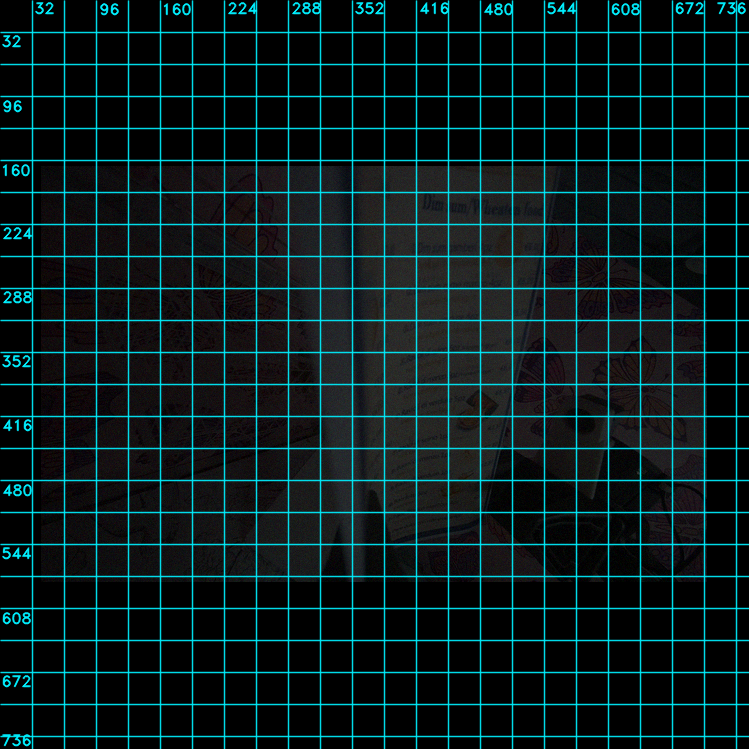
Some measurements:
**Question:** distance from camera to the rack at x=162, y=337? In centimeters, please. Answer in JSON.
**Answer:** {"result_cm": 26.2}

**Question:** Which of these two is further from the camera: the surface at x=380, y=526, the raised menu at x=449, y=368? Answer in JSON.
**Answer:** {"result": "raised menu at x=449, y=368"}

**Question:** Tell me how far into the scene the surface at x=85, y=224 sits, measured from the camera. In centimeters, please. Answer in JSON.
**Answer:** {"result_cm": 16.5}

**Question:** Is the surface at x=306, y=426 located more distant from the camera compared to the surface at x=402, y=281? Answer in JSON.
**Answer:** {"result": true}

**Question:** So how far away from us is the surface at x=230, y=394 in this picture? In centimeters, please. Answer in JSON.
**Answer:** {"result_cm": 42.6}

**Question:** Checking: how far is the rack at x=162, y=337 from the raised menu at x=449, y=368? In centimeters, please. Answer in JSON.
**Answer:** {"result_cm": 31.5}

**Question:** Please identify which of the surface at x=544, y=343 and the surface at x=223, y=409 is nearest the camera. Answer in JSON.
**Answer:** {"result": "surface at x=223, y=409"}

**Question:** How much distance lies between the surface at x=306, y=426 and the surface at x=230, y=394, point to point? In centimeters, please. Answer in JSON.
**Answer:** {"result_cm": 38.7}

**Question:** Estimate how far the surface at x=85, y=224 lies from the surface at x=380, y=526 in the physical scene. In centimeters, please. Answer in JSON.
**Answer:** {"result_cm": 27.9}

